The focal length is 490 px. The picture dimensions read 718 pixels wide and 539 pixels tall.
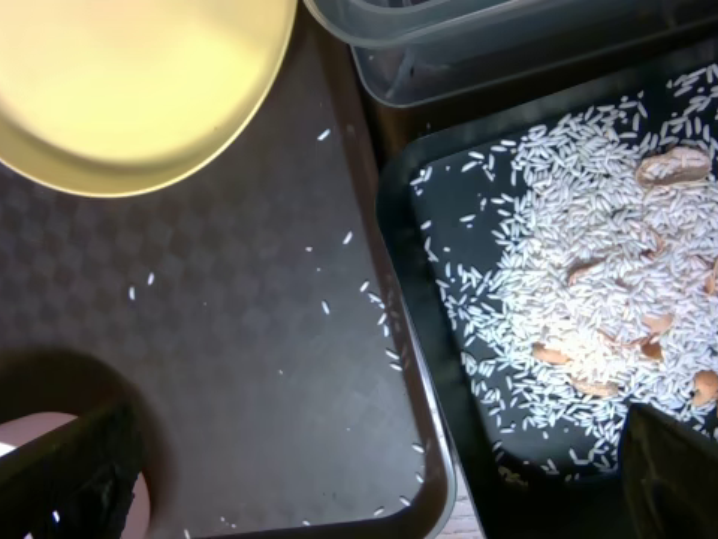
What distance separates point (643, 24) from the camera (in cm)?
18.1

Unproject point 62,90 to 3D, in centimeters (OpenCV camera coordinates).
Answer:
(-14.0, -8.4, 23.1)

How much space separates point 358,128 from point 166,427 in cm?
18.9

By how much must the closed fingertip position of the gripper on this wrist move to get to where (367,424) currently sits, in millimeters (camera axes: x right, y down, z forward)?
(2, 43, 149)

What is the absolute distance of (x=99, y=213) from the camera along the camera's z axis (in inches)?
9.62

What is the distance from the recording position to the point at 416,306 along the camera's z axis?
210 mm

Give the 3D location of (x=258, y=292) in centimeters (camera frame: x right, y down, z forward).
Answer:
(-4.9, 1.1, 23.8)

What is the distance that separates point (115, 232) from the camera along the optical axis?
9.65 inches

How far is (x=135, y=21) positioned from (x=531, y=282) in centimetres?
21.0

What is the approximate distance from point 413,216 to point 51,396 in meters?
0.227

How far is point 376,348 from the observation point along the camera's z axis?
0.766ft

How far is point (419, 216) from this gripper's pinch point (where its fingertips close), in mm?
136

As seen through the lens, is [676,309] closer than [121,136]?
Yes

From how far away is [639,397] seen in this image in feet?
0.705

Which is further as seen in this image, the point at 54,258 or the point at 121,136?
the point at 54,258

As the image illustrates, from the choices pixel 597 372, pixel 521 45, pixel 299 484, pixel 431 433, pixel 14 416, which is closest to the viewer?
pixel 521 45

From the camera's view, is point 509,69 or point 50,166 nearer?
point 509,69

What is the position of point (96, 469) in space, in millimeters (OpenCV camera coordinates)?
(-44, 34, 83)

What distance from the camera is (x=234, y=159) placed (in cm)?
22.5

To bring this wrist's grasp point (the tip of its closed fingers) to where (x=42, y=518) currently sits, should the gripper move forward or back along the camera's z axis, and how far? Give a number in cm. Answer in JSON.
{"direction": "back", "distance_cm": 2.3}

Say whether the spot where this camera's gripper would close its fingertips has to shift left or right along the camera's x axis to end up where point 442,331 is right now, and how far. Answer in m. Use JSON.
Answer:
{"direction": "right", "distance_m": 0.035}

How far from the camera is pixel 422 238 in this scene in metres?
0.217

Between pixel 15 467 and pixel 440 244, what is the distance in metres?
0.175

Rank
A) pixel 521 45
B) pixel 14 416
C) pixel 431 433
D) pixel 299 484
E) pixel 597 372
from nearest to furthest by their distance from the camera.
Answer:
pixel 521 45, pixel 597 372, pixel 431 433, pixel 299 484, pixel 14 416

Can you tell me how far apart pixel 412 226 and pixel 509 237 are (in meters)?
0.043

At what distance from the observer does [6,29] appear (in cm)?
22.8

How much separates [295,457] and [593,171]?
20.0 centimetres
